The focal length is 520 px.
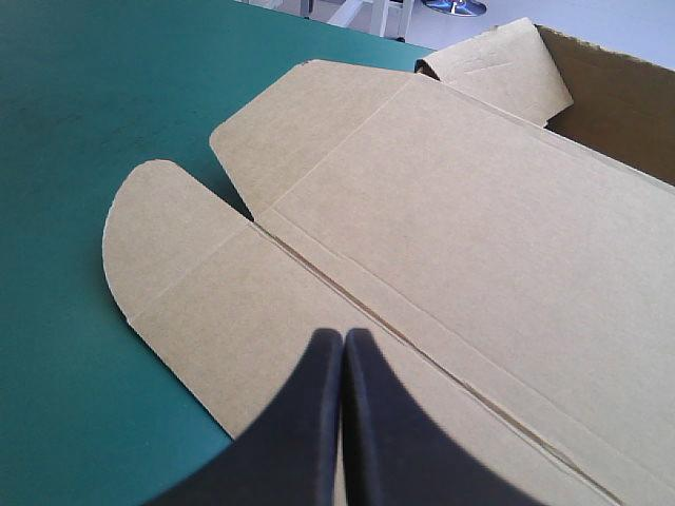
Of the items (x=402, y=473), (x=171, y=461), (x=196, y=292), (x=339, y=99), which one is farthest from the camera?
(x=339, y=99)

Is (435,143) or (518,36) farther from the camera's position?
(518,36)

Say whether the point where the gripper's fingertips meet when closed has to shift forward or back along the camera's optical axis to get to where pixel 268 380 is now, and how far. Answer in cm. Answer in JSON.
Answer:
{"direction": "forward", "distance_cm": 15.5}

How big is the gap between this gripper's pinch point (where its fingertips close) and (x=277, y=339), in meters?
0.17

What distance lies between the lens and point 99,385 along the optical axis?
0.28 m

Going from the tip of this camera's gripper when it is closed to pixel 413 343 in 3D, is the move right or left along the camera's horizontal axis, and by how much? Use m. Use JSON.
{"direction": "right", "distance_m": 0.041}

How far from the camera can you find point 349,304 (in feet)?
0.97

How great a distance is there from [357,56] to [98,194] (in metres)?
0.37

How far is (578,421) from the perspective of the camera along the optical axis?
24.8cm

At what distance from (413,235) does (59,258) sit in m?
0.23

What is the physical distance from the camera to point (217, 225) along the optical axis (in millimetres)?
346

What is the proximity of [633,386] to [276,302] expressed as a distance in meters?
0.19

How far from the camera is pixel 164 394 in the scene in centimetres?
28.0

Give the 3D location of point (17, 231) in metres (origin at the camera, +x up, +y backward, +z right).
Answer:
(-0.002, -0.355, -0.215)

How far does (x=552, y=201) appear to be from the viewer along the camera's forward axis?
32.2 centimetres

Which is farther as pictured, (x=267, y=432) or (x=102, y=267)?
(x=102, y=267)

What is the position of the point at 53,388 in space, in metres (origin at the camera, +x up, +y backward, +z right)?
(-0.084, -0.275, -0.148)

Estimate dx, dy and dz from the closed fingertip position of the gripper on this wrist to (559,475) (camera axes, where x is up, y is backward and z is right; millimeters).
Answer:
(-79, -113, 99)

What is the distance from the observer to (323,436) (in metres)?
0.08

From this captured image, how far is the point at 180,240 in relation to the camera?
344mm

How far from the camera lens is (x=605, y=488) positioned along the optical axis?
23.1cm

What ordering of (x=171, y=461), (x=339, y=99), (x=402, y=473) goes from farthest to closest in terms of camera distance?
1. (x=339, y=99)
2. (x=171, y=461)
3. (x=402, y=473)

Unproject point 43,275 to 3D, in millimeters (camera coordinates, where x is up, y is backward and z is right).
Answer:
(-30, -329, -183)

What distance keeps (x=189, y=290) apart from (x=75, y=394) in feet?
0.27

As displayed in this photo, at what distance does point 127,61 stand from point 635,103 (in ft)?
1.66
